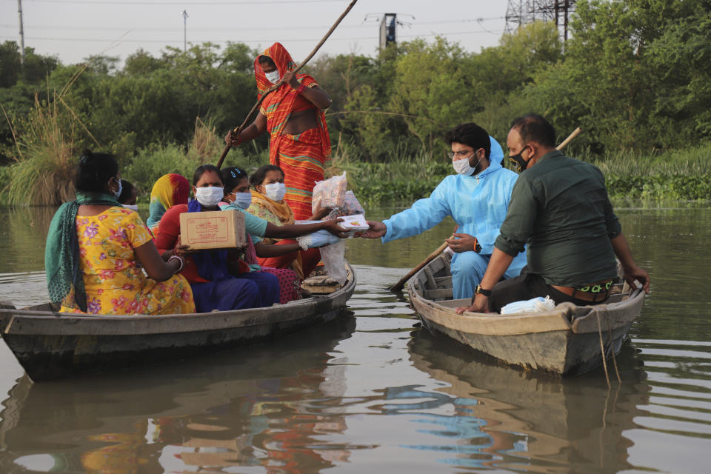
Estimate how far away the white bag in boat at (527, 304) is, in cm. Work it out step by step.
Opposite edges: (500, 310), (555, 303)
Actual span ≈ 28.2 cm
Span in the image = √((555 − 500)² + (310 − 303)²) = 55 px
Focal length ≈ 750 px
Depth = focal length × actual span / span in the image = 750 × 28.2 / 55 = 384.5 cm
